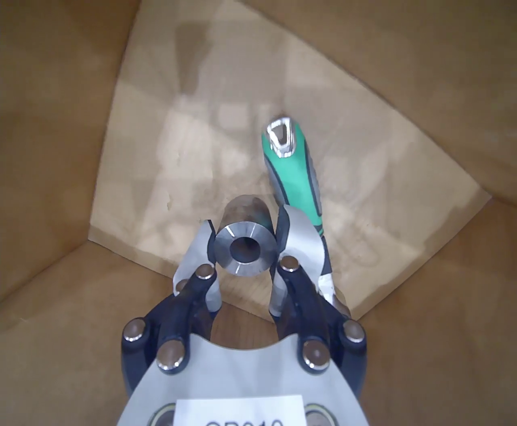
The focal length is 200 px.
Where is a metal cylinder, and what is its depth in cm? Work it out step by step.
Location: (244, 244)
Endpoints: (215, 239), (273, 232)
Span in pixels = sqrt((273 - 215)**2 + (239 - 232)**2) = 58 px
Real span ~ 3.2 cm
Depth = focal length * real span / span in pixels = 200 * 3.2 / 58 = 11.0 cm
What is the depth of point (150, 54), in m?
0.115
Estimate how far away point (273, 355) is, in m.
0.060
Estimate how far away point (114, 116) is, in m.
0.134
